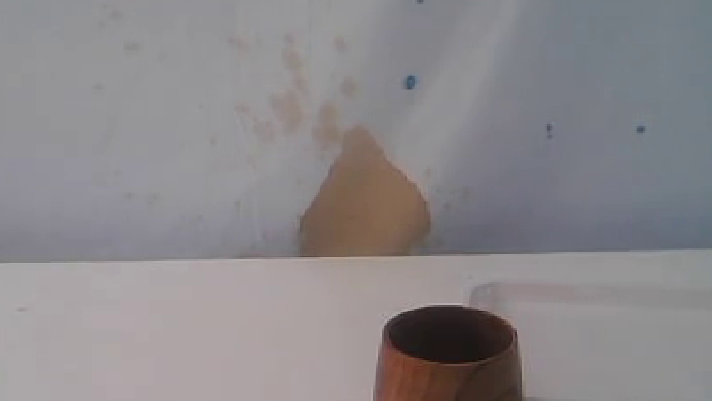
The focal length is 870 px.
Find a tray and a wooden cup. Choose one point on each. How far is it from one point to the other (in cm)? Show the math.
Tray: pixel (663, 359), depth ≈ 53.2 cm
Wooden cup: pixel (450, 396), depth ≈ 39.7 cm
Difference in the image plane ≈ 15.8 cm
Depth difference = 53.2 - 39.7 = 13.5 cm
Straight-line distance = √(difference in the image plane² + depth difference²) = √(15.8² + 13.5²) = 20.8 cm
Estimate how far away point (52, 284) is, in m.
0.681
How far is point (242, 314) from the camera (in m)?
0.622
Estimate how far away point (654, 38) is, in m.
0.611
